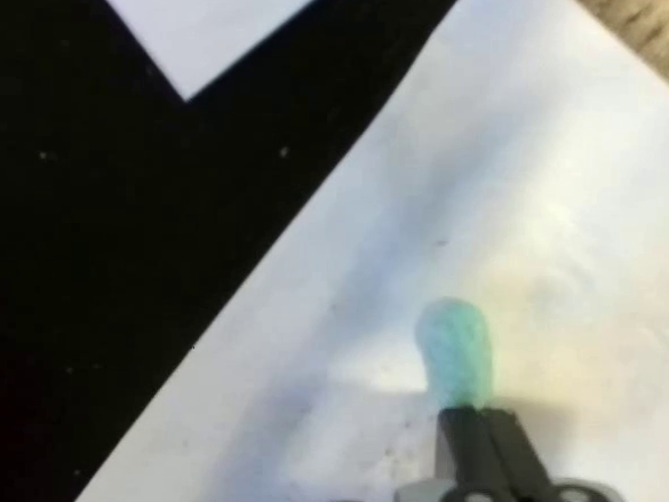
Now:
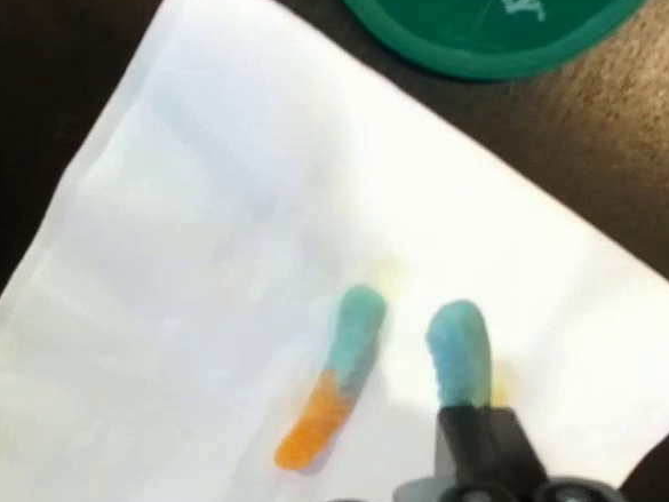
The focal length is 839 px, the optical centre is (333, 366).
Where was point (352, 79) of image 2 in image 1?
out of view
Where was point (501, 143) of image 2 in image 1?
out of view
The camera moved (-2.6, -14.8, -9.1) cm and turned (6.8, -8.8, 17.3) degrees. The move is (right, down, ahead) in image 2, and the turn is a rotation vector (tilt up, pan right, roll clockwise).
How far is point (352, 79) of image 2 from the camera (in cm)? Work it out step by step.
Match in image 1: out of view, so can't triangulate
Depth ≈ 20.6 cm
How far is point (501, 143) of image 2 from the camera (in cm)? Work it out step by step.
Match in image 1: out of view, so can't triangulate
Depth ≈ 20.8 cm
